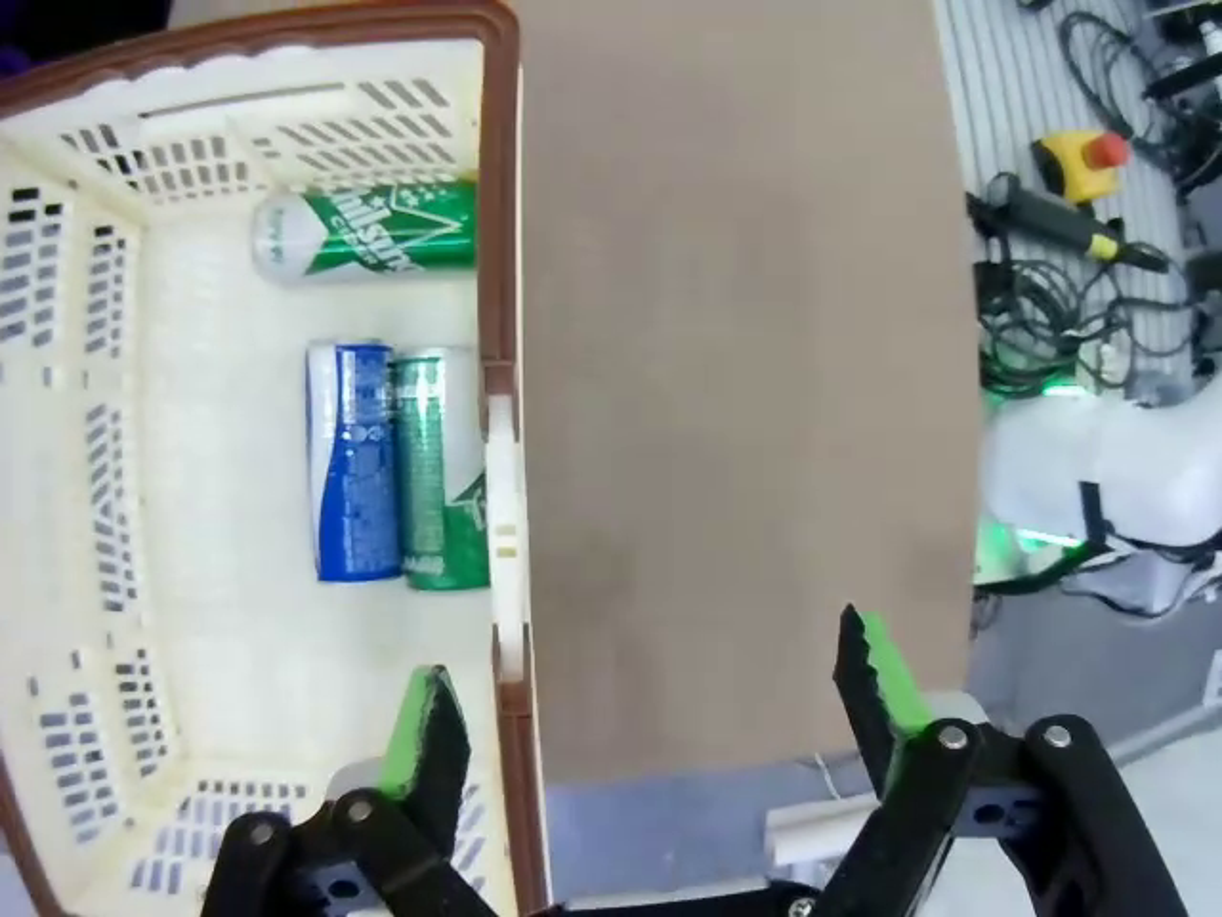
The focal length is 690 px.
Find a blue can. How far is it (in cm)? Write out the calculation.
Position in the image: (354, 461)
Opposite edges: (347, 345), (357, 580)
Size in the image = √((357 − 347)² + (580 − 345)²) = 235 px
True size ≈ 12.6 cm
Depth = focal length × true size / size in the image = 690 × 12.6 / 235 = 37.0 cm
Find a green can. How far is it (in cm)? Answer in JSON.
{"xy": [440, 469], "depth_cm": 36.3}
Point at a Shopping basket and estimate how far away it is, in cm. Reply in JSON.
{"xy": [499, 190], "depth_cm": 20.7}
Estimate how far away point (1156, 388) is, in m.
0.645
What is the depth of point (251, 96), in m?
0.232
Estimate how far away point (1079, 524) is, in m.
0.506
